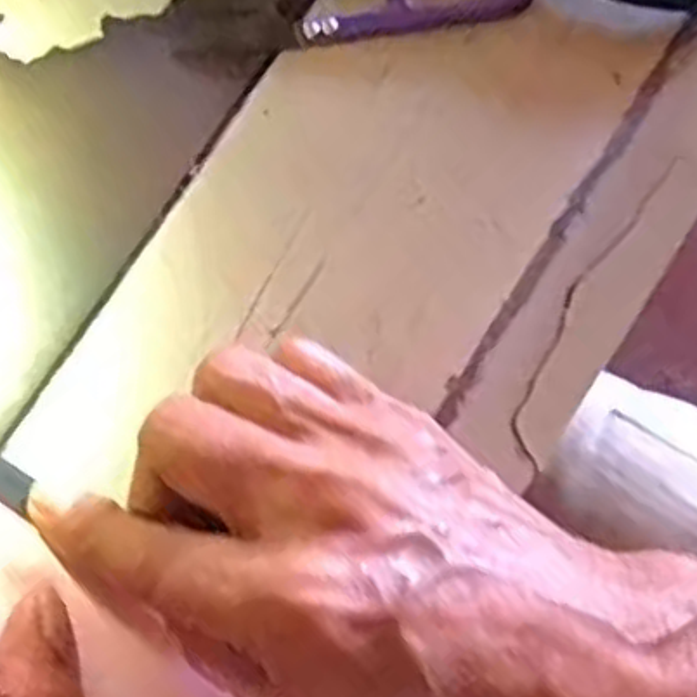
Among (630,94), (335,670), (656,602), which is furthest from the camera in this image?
(630,94)

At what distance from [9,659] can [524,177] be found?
0.621ft

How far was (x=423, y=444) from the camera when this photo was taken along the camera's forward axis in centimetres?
23.9

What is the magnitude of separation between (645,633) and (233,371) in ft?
0.35

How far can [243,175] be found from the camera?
0.29 metres

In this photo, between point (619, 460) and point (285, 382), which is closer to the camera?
point (285, 382)

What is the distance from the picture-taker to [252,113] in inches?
11.84

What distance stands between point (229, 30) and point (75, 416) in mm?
120

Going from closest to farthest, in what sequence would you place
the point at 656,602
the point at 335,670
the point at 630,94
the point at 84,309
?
1. the point at 335,670
2. the point at 656,602
3. the point at 84,309
4. the point at 630,94

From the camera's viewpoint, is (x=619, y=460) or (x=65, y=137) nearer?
(x=65, y=137)

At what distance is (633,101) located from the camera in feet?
1.04

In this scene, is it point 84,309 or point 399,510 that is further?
point 84,309

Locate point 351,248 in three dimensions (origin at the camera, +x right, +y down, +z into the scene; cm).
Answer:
(0.0, -2.7, 29.3)

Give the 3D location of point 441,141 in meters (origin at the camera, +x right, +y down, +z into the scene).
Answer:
(0.025, -0.057, 0.306)

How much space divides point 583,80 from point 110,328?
152mm

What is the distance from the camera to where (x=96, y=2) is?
30.6cm

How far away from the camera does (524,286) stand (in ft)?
0.97

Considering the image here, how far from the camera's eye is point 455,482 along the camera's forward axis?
0.761ft

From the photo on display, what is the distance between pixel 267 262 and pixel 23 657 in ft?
0.40

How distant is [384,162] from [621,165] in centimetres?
6.9

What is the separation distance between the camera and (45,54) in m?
0.30

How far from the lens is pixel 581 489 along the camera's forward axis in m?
0.46

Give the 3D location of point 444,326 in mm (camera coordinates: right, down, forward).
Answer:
(25, -5, 292)
